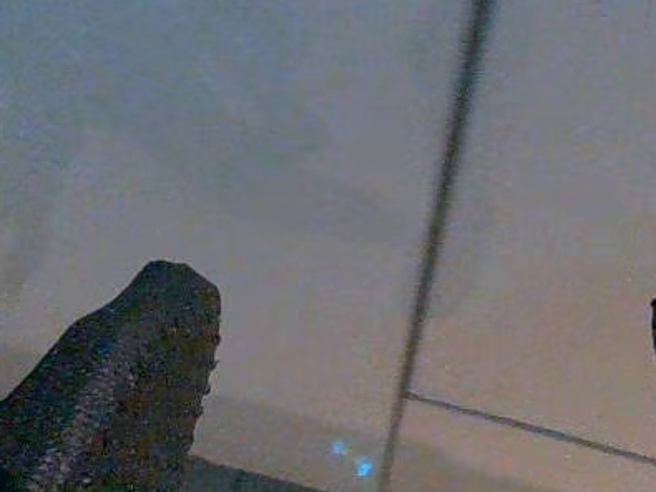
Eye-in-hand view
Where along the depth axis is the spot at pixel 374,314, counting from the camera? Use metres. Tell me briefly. Relative to the camera, the spot at pixel 374,314 sits at a depth of 0.337 m.
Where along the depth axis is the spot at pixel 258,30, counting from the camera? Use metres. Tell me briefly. The camera is separated from the spot at pixel 258,30 by 0.213 m.
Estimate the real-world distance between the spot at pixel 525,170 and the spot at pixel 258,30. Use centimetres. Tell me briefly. The spot at pixel 525,170 and the spot at pixel 258,30 are 9.9 cm apart.
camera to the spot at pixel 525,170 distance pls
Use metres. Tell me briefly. The depth of the spot at pixel 525,170 is 0.225 m.
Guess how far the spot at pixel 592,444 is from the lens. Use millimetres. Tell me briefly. Relative to the camera, the spot at pixel 592,444 sits at a depth of 380 mm.
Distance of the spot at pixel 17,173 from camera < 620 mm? yes
